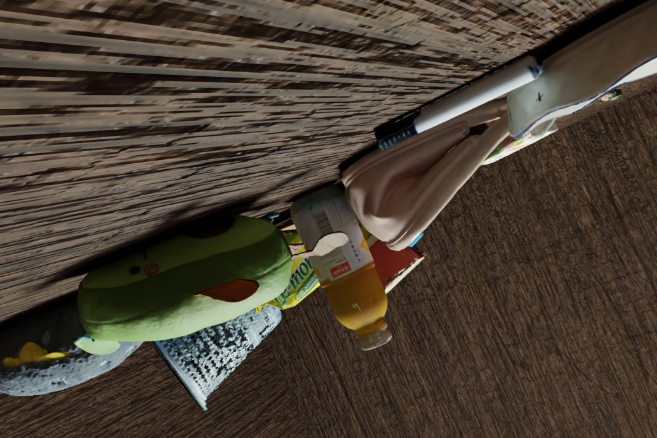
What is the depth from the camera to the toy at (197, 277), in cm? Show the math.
Edges: (80, 322), (289, 247)
Real size across the view ≈ 20.2 cm
Size in the image = √((289 - 80)² + (322 - 247)²) = 222 px
Focal length ≈ 610 px
Distance = focal length · real size / size in the image = 610 · 20.2 / 222 = 55.5 cm
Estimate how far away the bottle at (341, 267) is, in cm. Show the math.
Edges: (311, 193), (380, 346)
Real size across the view ≈ 19.2 cm
Size in the image = √((380 - 311)² + (346 - 193)²) = 168 px
Distance = focal length · real size / size in the image = 610 · 19.2 / 168 = 69.7 cm
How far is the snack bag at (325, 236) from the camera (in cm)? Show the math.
Edges: (255, 310), (368, 245)
Real size across the view ≈ 18.0 cm
Size in the image = √((368 - 255)² + (310 - 245)²) = 130 px
Distance = focal length · real size / size in the image = 610 · 18.0 / 130 = 84.5 cm
